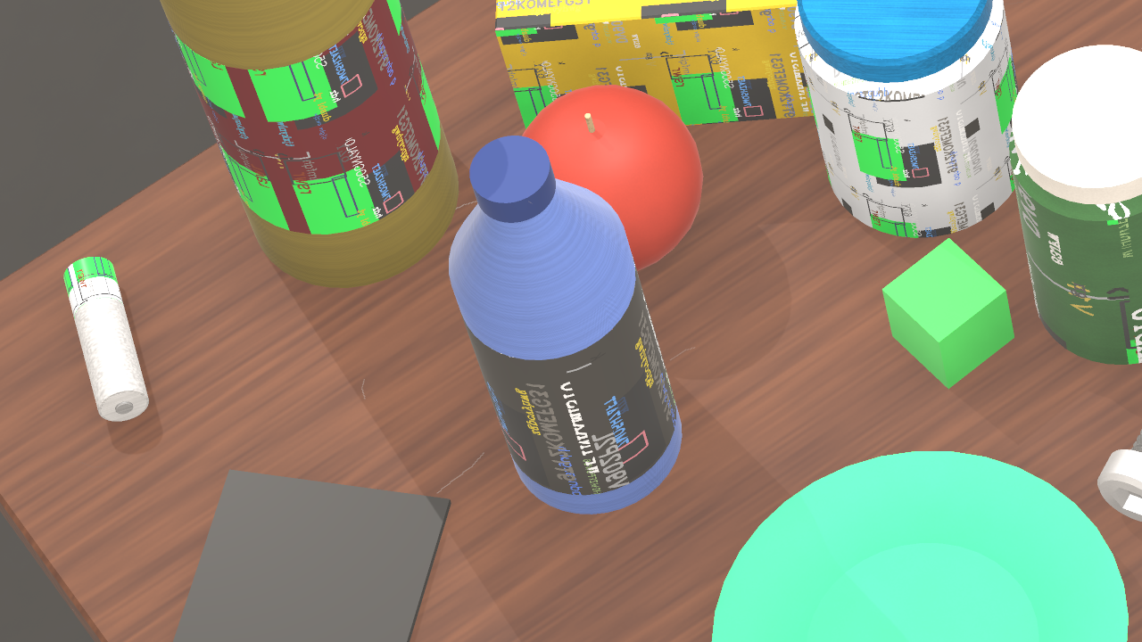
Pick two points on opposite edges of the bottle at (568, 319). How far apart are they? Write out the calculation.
Real span ≈ 6.7 cm
Edge pixels: (475, 351), (643, 295)
Span in pixels = √((643 − 475)² + (351 − 295)²) = 177 px
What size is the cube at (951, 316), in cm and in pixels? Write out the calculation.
Real span ≈ 4.8 cm
Edge pixels: (912, 265), (985, 360)
Span in pixels = √((985 − 912)² + (360 − 265)²) = 120 px
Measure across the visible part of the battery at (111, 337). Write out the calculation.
Real span ≈ 2.1 cm
Edge pixels: (81, 345), (131, 332)
Span in pixels = √((131 − 81)² + (345 − 332)²) = 52 px
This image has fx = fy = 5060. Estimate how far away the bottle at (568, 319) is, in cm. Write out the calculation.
Depth = focal length × real span ÷ span in pixels = 5060 × 6.7 ÷ 177 = 191.5 cm
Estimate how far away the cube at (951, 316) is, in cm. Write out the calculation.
Depth = focal length × real span ÷ span in pixels = 5060 × 4.8 ÷ 120 = 202.4 cm
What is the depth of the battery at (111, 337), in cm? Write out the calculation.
Depth = focal length × real span ÷ span in pixels = 5060 × 2.1 ÷ 52 = 204.3 cm
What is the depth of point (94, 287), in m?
2.07
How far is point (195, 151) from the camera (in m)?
2.63
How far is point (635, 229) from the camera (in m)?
2.01
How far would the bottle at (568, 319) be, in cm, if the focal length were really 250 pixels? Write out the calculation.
Depth = focal length × real span ÷ span in pixels = 250 × 6.7 ÷ 177 = 9.5 cm
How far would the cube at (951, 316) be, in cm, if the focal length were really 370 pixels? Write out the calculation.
Depth = focal length × real span ÷ span in pixels = 370 × 4.8 ÷ 120 = 14.8 cm
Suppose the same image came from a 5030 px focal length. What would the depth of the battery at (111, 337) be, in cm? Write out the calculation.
Depth = focal length × real span ÷ span in pixels = 5030 × 2.1 ÷ 52 = 203.1 cm
